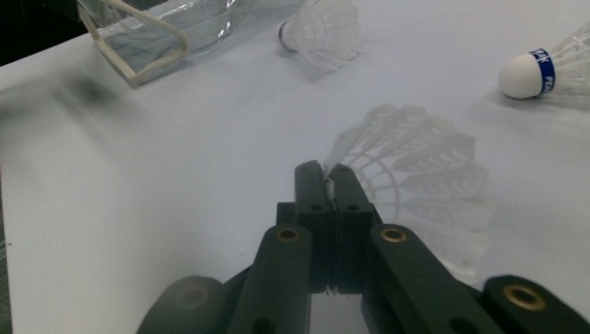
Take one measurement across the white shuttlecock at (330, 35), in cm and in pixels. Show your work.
True span: about 7.4 cm
Endpoints: (278, 35), (359, 35)
Span in pixels = 359 - 278 = 81 px
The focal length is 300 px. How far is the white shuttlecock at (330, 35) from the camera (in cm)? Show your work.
Depth = focal length * true span / span in pixels = 300 * 7.4 / 81 = 27.4 cm
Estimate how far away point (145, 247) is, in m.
0.17
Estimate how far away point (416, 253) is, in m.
0.06
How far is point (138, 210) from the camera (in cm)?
18.5
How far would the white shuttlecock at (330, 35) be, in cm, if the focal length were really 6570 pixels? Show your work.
Depth = focal length * true span / span in pixels = 6570 * 7.4 / 81 = 600.2 cm
